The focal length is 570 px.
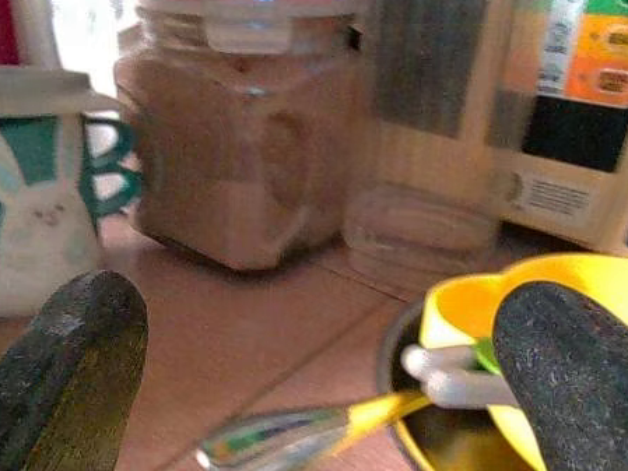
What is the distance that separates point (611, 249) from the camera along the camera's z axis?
311 millimetres

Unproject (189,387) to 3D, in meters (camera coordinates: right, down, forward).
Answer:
(-0.052, 0.064, 0.230)

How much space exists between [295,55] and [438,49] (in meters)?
0.07

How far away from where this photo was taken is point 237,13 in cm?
25.2

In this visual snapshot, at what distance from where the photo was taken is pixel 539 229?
0.33 meters

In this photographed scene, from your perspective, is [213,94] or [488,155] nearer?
[213,94]

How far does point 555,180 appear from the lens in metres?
0.32

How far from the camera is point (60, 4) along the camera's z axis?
13.31 inches

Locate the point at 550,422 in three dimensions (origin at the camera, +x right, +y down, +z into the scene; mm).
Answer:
(35, 28, 82)

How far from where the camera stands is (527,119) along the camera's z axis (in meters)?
0.31

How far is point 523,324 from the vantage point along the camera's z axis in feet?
0.30

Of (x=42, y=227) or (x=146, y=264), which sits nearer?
(x=42, y=227)

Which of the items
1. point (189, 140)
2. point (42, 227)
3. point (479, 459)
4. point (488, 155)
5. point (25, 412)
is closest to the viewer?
point (25, 412)

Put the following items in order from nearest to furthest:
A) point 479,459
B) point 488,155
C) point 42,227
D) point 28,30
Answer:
1. point 479,459
2. point 42,227
3. point 488,155
4. point 28,30

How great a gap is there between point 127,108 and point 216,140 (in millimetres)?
58

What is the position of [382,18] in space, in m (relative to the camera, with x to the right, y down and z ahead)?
(0.032, -0.104, 0.277)

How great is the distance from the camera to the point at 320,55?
274 mm

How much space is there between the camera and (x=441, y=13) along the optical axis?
0.27 meters

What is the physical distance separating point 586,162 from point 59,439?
0.30 metres

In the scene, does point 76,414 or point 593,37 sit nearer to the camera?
point 76,414

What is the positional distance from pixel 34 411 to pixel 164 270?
0.26 metres

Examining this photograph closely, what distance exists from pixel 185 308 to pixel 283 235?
0.206 ft

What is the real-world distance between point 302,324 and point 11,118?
6.16 inches
